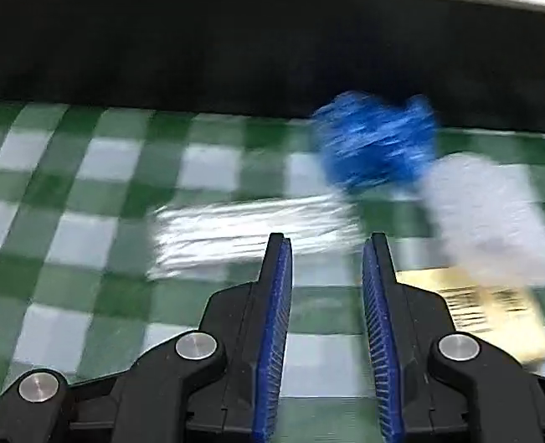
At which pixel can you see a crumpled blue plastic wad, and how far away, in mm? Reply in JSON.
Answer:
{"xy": [372, 144], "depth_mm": 273}

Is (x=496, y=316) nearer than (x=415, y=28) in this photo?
Yes

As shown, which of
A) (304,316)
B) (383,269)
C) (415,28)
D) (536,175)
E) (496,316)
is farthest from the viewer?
(536,175)

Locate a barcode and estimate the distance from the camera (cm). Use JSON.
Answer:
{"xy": [496, 311], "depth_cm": 20.5}

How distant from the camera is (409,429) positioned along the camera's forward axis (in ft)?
0.226

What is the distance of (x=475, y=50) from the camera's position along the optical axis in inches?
10.91

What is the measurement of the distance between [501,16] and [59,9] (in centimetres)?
26.2

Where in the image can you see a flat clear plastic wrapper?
[245,236]

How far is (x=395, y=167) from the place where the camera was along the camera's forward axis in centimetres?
27.7

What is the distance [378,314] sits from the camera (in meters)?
0.095

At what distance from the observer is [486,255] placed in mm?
208

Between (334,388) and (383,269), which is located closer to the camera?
(383,269)

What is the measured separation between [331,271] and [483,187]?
3.34 inches

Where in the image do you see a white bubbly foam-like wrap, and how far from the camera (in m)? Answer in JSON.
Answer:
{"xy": [488, 219], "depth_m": 0.215}

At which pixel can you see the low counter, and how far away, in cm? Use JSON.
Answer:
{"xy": [244, 42], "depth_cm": 28.2}

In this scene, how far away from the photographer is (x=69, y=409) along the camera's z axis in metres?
0.075

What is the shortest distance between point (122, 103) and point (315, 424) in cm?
22.5

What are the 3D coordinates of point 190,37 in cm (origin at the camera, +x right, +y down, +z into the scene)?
(-4.9, -10.4, 28.1)

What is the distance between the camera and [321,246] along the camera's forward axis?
0.259m

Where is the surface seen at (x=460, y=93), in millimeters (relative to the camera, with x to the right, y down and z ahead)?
(117, -78, 300)

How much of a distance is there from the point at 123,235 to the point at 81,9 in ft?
0.437

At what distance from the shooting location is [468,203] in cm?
22.6
